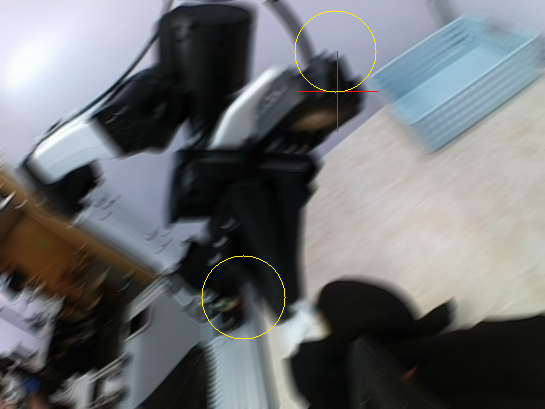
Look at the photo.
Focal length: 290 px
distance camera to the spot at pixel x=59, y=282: 3890 millimetres.
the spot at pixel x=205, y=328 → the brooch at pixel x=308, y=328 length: 499 millimetres.
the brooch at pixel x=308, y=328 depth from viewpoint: 137 millimetres.
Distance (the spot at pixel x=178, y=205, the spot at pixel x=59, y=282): 5343 millimetres.
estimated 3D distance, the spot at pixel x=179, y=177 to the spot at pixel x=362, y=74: 570 millimetres.
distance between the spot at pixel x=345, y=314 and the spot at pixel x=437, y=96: 511 millimetres.
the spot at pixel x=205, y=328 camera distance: 564 millimetres.
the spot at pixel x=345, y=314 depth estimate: 159 millimetres.
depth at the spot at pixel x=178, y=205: 169 millimetres.
